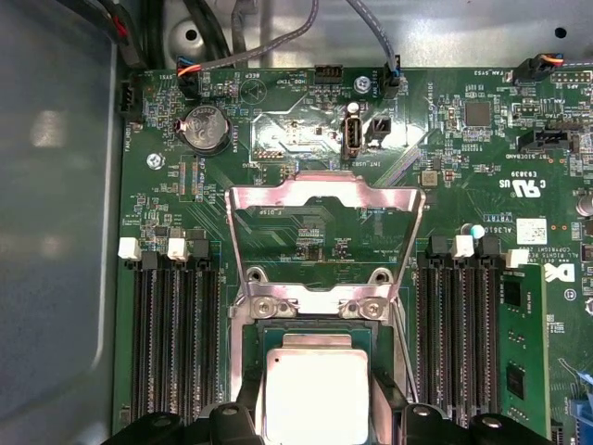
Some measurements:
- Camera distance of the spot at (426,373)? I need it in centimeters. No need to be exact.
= 16
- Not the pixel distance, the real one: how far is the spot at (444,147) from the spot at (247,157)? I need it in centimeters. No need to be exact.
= 9
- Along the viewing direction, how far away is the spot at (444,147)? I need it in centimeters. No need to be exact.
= 16
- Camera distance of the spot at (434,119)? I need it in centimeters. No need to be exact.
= 17
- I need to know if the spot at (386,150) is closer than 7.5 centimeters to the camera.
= no
